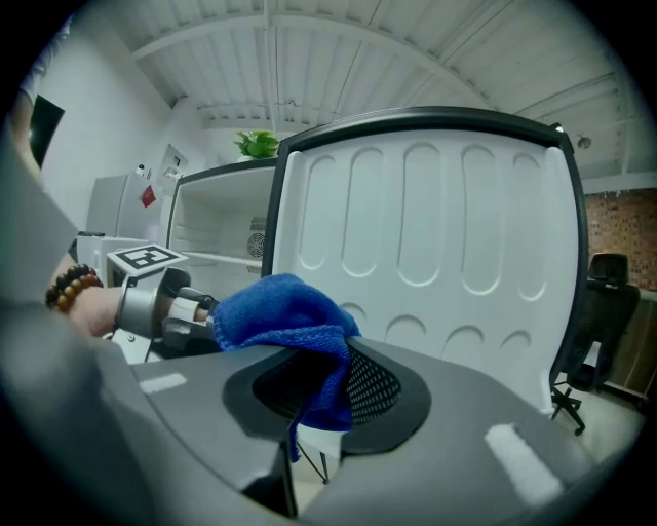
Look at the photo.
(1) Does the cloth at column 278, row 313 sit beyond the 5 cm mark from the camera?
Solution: yes
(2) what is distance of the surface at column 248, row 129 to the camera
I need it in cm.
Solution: 172.2 cm
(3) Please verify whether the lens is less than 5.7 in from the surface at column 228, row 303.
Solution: yes
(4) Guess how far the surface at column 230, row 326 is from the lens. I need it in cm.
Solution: 8.2 cm
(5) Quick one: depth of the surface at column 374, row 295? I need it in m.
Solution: 0.158 m
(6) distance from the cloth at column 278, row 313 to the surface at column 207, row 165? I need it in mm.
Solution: 3390 mm
